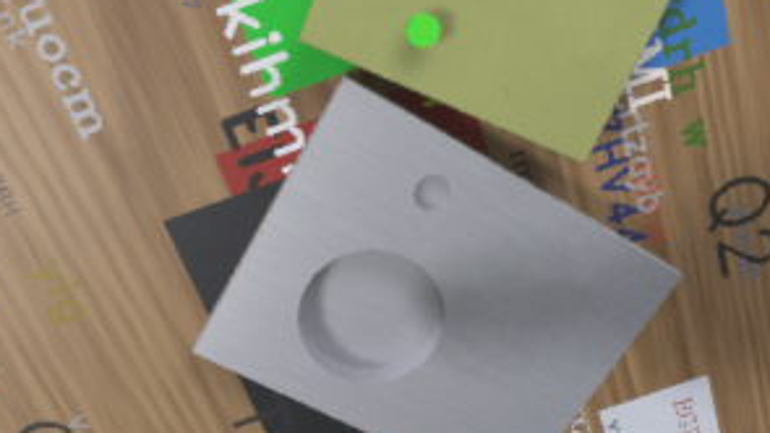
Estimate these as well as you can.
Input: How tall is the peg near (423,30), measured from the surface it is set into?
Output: 6 millimeters.
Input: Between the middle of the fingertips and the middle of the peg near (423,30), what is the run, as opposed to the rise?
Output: 106 millimeters.
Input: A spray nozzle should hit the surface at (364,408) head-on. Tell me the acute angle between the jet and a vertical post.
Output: 0 degrees.
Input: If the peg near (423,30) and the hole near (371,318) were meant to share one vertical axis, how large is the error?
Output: 92 millimeters.
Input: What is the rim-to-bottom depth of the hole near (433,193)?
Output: 4 millimeters.
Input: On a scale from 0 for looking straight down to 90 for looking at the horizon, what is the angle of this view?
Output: 17 degrees.
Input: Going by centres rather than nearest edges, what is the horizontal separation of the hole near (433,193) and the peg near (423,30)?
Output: 49 millimeters.
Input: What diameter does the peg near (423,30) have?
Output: 9 millimeters.
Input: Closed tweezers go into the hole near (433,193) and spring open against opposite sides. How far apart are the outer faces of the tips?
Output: 12 millimeters.
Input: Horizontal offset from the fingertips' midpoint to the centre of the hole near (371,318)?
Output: 18 millimeters.
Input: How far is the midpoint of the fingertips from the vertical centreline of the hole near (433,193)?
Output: 63 millimeters.
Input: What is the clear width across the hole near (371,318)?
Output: 49 millimeters.
